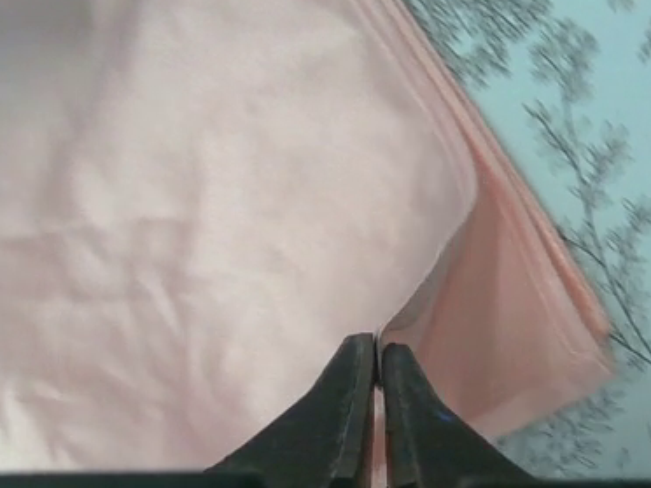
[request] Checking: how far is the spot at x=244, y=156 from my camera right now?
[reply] Roughly 218 millimetres from the viewpoint.
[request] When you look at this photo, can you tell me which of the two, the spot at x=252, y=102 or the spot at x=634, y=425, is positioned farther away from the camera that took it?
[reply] The spot at x=252, y=102 is the farther one.
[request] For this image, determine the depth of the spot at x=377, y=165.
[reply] The camera is 202 millimetres from the spot at x=377, y=165.
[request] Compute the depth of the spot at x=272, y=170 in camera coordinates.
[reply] The depth is 215 millimetres.
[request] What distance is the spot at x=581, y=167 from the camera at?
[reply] Approximately 184 millimetres.
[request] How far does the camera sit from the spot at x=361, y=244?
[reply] It's about 206 millimetres away.
